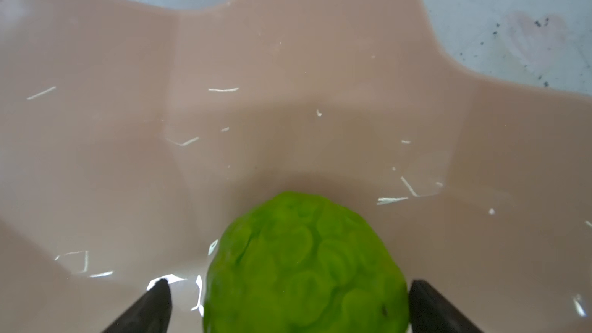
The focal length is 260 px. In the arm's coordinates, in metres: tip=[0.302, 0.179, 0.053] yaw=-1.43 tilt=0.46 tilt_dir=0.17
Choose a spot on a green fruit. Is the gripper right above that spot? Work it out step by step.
Green fruit: at (301, 247)
Going straight down, the gripper lands at: (287, 296)
Offset right in the image ≈ 0.005 m
Offset up in the image ≈ 0.021 m
Image right, in the arm's axes = (cos(yaw), sin(yaw)) = (cos(-1.43), sin(-1.43)) = (0.140, -0.990)
Image up, in the arm's axes = (-sin(yaw), cos(yaw)) = (0.990, 0.140)
Move = offset right · image right + offset up · image up = 0.005 · (0.140, -0.990) + 0.021 · (0.990, 0.140) = (0.021, -0.002) m
Target = tip + move = (0.302, 0.179) + (0.021, -0.002) = (0.323, 0.177) m
Length of the move = √(0.021² + (-0.002)²) = 0.021 m
Lined up (within 0.02 m)? 0.021 ≥ 0.02, so no
